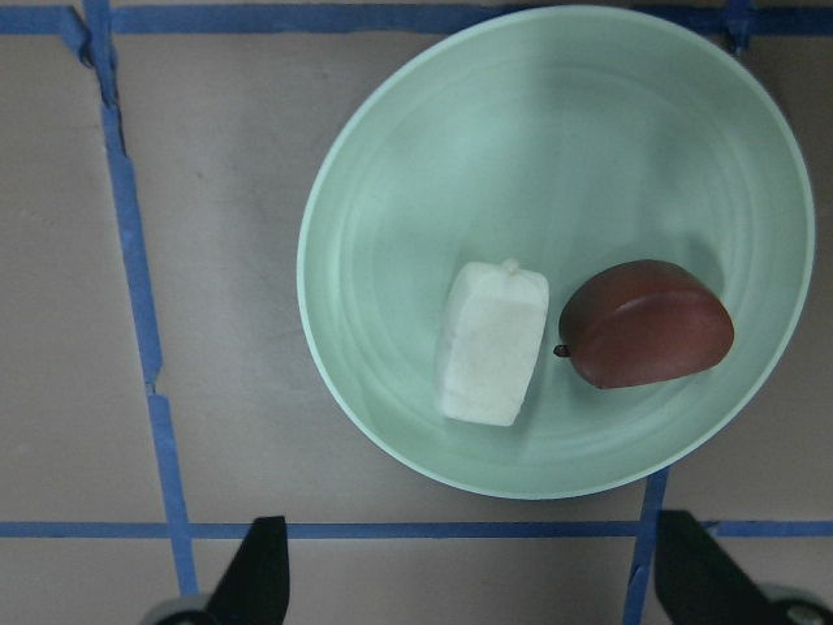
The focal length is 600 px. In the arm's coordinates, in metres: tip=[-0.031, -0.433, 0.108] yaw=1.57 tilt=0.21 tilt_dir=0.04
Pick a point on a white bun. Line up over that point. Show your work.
White bun: pixel (493, 341)
Going straight down, the gripper lands at: (451, 403)
Offset right in the picture ≈ 0.016 m
Offset up in the picture ≈ 0.025 m
Picture right, in the arm's axes = (cos(yaw), sin(yaw)) = (cos(1.57), sin(1.57)) = (0.001, 1.000)
Picture up, in the arm's axes = (-sin(yaw), cos(yaw)) = (-1.000, 0.001)
Move = offset right * picture right + offset up * picture up = 0.016 * (0.001, 1.000) + 0.025 * (-1.000, 0.001) = (-0.025, 0.016) m
Target = tip + move = (-0.031, -0.433) + (-0.025, 0.016) = (-0.056, -0.417) m
Distance to move = sqrt((-0.025)^2 + 0.016^2) = 0.030 m
Lined up before moving (within 0.02 m)? 0.030 >= 0.02, so no
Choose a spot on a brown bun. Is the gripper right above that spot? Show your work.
Brown bun: pixel (647, 324)
Going straight down, the gripper lands at: (451, 403)
Offset right in the picture ≈ 0.075 m
Offset up in the picture ≈ 0.028 m
Picture right, in the arm's axes = (cos(yaw), sin(yaw)) = (cos(1.57), sin(1.57)) = (0.001, 1.000)
Picture up, in the arm's axes = (-sin(yaw), cos(yaw)) = (-1.000, 0.001)
Move = offset right * picture right + offset up * picture up = 0.075 * (0.001, 1.000) + 0.028 * (-1.000, 0.001) = (-0.028, 0.075) m
Target = tip + move = (-0.031, -0.433) + (-0.028, 0.075) = (-0.059, -0.358) m
Distance to move = sqrt((-0.028)^2 + 0.075^2) = 0.080 m
Lined up (within 0.02 m)? 0.080 >= 0.02, so no
